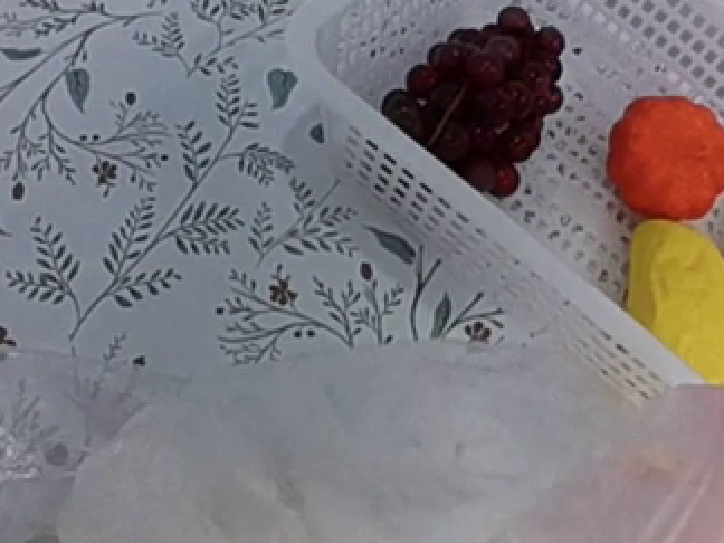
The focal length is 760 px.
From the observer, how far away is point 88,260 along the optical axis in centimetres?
36.2

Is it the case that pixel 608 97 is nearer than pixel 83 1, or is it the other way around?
pixel 83 1

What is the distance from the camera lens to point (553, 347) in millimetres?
397

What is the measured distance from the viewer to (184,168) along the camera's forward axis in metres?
0.398

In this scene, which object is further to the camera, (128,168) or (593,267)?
(593,267)

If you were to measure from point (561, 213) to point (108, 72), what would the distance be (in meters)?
0.280

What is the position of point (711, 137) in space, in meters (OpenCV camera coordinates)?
(0.210, -0.080, 0.420)

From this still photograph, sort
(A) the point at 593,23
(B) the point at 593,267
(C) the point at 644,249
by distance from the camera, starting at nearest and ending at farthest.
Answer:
(C) the point at 644,249, (B) the point at 593,267, (A) the point at 593,23

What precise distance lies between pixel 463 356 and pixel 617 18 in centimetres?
25.4

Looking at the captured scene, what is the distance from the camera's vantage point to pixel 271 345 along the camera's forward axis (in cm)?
37.0

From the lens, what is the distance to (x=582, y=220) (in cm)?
45.0

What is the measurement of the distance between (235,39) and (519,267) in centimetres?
23.1

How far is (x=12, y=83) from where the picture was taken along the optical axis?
39.3cm

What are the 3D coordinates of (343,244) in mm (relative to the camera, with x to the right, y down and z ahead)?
(-10, -14, 404)

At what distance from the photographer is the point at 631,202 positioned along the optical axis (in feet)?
1.444

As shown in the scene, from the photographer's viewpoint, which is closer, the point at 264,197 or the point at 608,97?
the point at 264,197

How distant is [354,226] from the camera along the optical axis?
0.410m

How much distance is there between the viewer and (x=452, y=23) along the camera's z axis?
47.0 centimetres

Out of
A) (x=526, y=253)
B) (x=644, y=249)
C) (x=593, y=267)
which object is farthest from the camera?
(x=593, y=267)

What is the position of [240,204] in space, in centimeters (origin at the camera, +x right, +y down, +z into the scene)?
(-6.4, -3.5, 39.8)

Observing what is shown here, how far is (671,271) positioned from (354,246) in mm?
174

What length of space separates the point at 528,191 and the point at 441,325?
0.363 feet

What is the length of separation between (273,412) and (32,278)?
0.444ft
